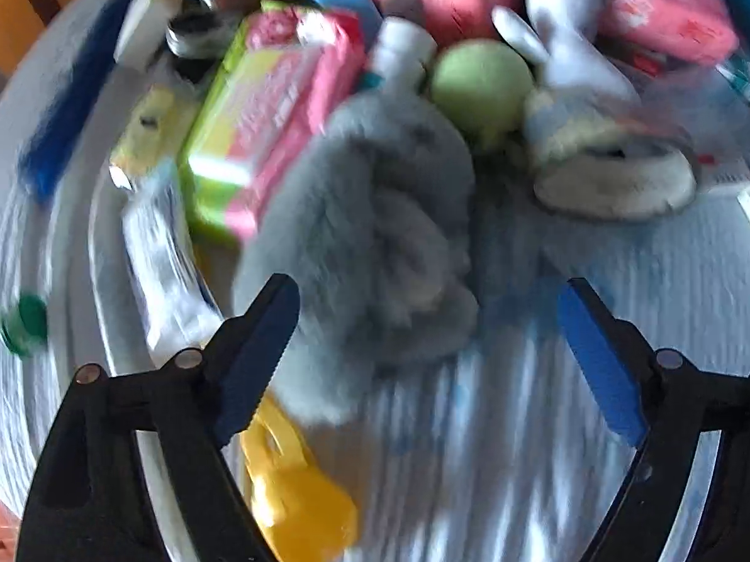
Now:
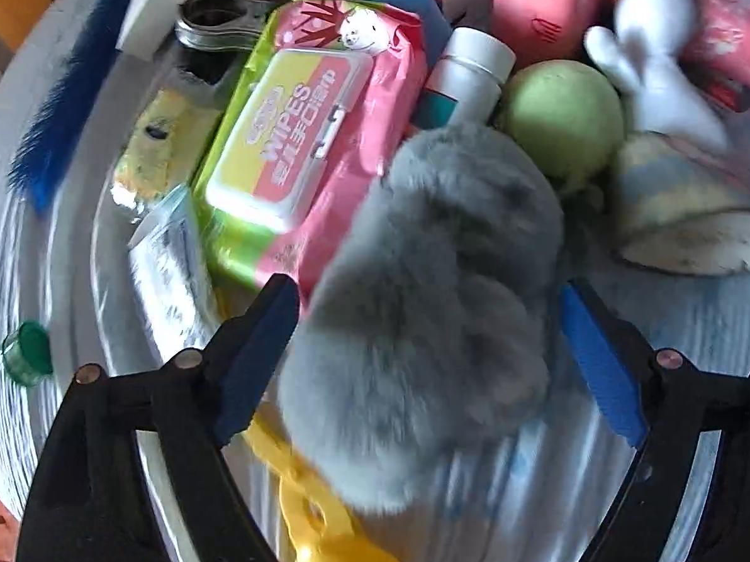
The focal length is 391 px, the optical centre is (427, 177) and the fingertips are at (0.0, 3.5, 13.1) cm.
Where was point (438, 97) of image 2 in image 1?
[369, 75]
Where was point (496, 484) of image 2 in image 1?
[439, 417]
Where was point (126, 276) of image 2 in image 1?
[120, 246]
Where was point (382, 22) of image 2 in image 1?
[327, 22]
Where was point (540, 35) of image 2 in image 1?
[458, 22]
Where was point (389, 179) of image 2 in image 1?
[326, 135]
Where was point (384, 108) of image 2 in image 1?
[327, 85]
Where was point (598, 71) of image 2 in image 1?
[507, 46]
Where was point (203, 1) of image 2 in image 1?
[188, 19]
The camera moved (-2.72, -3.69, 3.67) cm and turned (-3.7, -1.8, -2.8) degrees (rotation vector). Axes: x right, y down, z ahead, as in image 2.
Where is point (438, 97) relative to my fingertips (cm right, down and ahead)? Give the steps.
Match in image 1: (369, 75)
Lens distortion: small
Without the rotation = (369, 75) rotated by (3.7, 1.8, 2.8) degrees = (386, 46)
Parallax in x = 386 - 438 = -52 px
Pixels from centre = 386 - 427 = -41 px
Depth = (focal length * move right - pixels from centre * move ahead) / parallax = (391 * (-2.72) - (-41) * 3.67) / (-52) = (-1063.52 - (-150.47)) / (-52) = -913.05 / (-52) = 17.6 cm
Right of the camera = (x - centre x) * depth / focal length = (438 - 427) * 17.6 / 391 = 0.5 cm
Down from the camera = (y - centre y) * depth / focal length = (97 - 177) * 17.6 / 391 = -3.6 cm
From the fingertips = (right, down, depth) - fingertips = (0.5, -3.6, 17.6) - (0.0, 3.5, 13.1) = (0.5, -7.1, 4.5) cm
Would closing now pinch that exact spot? no
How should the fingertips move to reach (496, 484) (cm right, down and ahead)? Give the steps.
Match in image 1: (439, 417)
Lens distortion: too large to triangulate
Estimated depth: about 14.2 cm
Right of the camera: about 3.3 cm
Down from the camera: about 14.8 cm
From the fingertips = (right, down, depth) - fingertips = (3.3, 14.8, 14.2) - (0.0, 3.5, 13.1) = (3.3, 11.3, 1.1) cm
Would closing now pinch that exact spot? no
